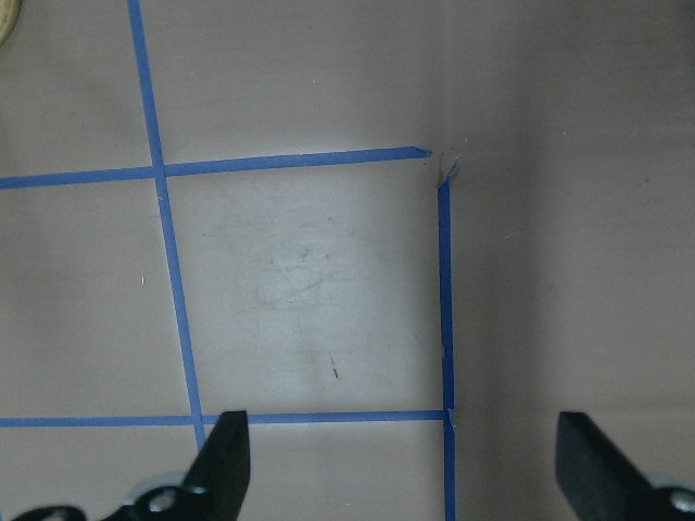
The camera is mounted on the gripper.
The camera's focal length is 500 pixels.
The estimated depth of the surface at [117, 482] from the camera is 20.0 in.
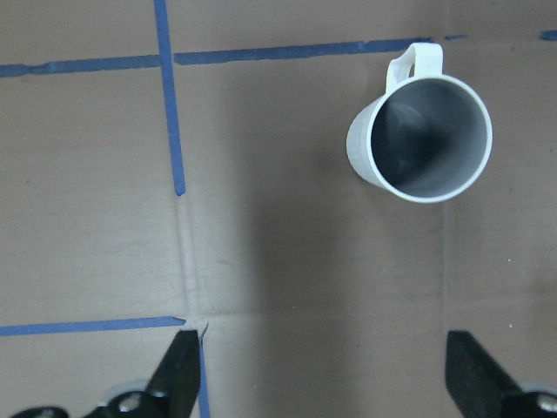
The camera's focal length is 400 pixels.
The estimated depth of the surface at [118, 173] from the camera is 14.6 in.
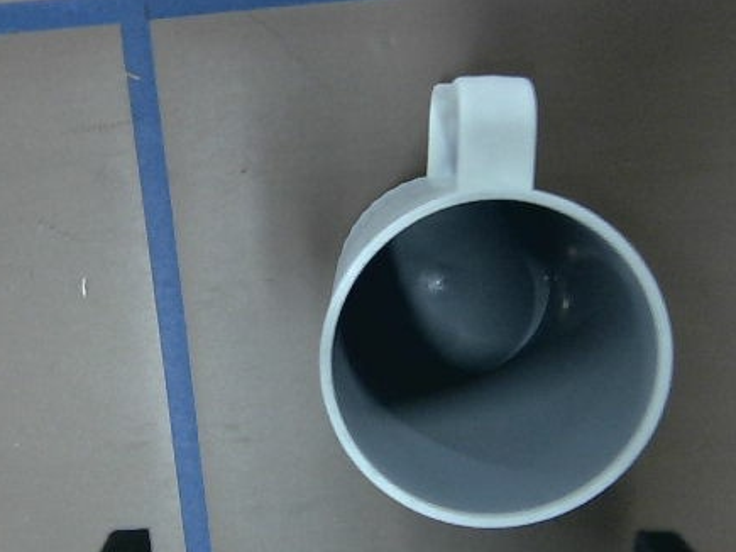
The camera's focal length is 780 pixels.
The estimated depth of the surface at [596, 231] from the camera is 8.1 in.
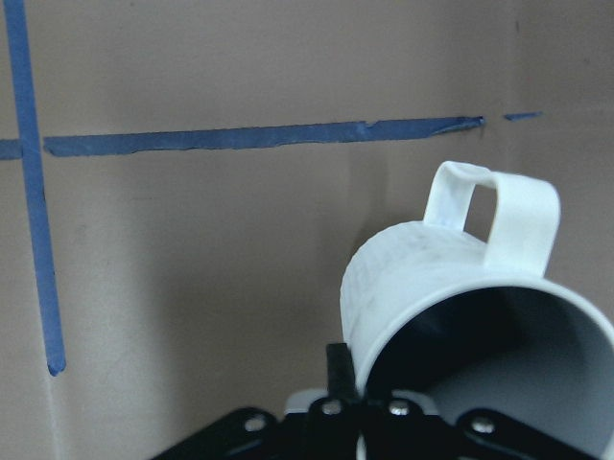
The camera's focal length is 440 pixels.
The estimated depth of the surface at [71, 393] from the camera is 9.2 in.
